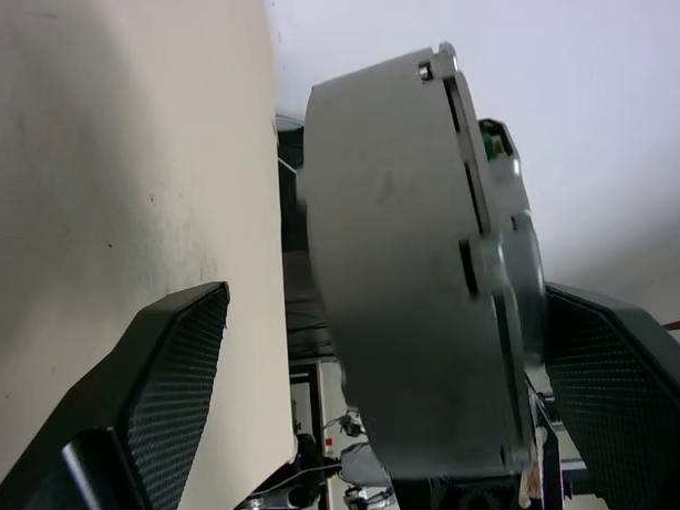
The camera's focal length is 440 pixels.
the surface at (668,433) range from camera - 2 inches
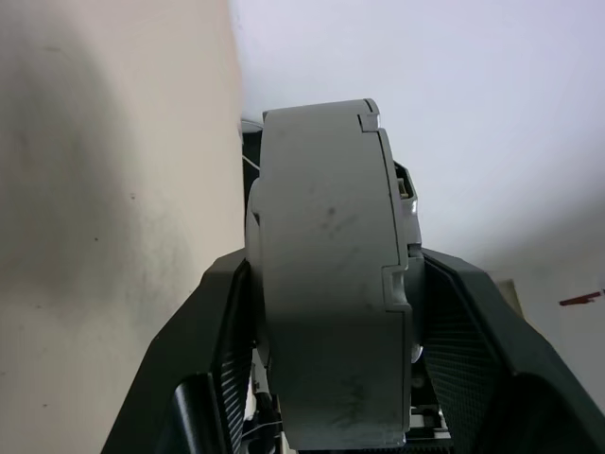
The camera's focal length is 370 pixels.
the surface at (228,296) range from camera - 3 inches
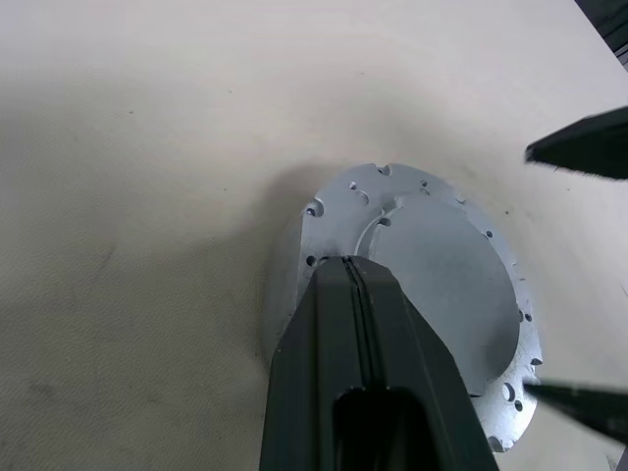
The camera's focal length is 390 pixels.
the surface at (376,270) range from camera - 3 inches
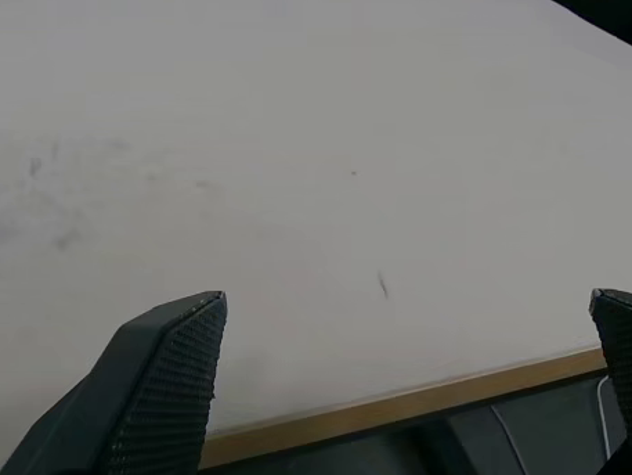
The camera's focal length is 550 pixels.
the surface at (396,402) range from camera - 7 inches
